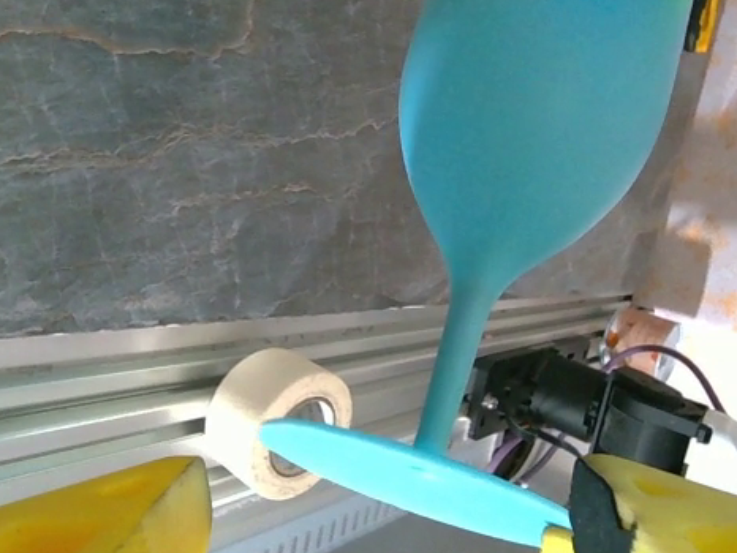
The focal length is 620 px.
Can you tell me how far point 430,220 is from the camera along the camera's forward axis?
166mm

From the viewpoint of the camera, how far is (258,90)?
0.28 m

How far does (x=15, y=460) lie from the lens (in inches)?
9.65

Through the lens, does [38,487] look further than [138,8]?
Yes

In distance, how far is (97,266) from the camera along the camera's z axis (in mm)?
244

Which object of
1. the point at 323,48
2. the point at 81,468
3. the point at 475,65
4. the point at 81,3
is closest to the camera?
the point at 475,65

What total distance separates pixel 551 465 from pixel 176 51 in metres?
0.58

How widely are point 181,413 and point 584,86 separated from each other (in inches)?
9.17

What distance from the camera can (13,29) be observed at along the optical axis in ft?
0.66

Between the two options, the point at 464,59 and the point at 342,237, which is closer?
the point at 464,59

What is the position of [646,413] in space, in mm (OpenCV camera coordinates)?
(204, 101, 454)

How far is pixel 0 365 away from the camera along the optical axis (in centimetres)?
23.2

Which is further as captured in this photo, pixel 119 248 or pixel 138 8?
pixel 119 248

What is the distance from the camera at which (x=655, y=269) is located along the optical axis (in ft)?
2.61

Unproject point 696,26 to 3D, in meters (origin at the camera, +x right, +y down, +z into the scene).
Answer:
(0.332, -0.253, 0.610)

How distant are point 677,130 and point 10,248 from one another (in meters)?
0.71

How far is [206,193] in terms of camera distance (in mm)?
271

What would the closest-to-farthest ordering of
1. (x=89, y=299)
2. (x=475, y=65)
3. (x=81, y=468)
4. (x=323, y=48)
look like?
(x=475, y=65)
(x=89, y=299)
(x=81, y=468)
(x=323, y=48)

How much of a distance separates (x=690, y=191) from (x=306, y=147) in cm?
63.9

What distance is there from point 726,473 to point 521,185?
1.240ft

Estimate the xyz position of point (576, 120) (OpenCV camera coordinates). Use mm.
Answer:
(52, -39, 152)

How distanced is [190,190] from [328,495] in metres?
0.22

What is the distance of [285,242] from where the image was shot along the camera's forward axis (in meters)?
0.31
